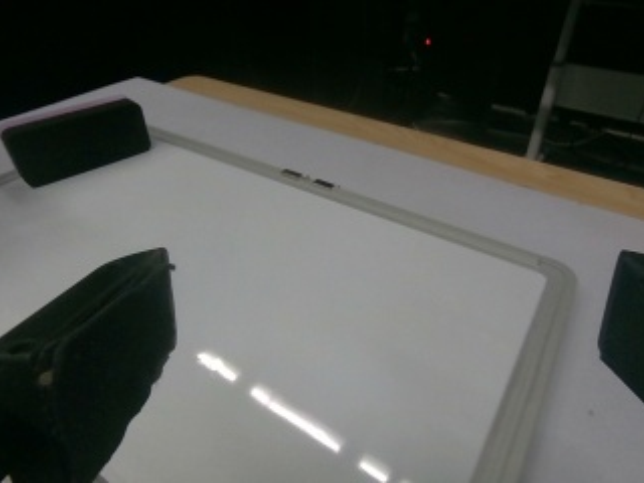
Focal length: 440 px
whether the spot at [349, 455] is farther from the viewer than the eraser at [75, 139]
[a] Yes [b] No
b
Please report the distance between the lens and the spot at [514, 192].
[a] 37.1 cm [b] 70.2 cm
a
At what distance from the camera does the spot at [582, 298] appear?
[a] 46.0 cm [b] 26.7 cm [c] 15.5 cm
b
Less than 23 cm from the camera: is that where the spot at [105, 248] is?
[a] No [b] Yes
a
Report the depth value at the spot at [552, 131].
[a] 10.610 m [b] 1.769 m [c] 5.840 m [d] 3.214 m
b
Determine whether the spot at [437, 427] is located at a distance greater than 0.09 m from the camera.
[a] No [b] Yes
b
